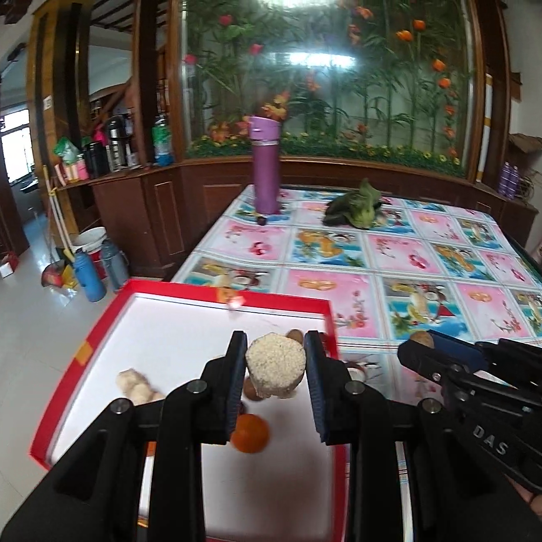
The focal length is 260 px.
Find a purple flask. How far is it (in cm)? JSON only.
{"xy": [263, 130], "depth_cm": 46.9}
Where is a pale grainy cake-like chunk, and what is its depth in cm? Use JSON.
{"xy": [275, 358], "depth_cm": 10.5}
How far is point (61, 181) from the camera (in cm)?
127.0
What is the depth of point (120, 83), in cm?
339.2
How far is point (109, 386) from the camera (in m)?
0.204
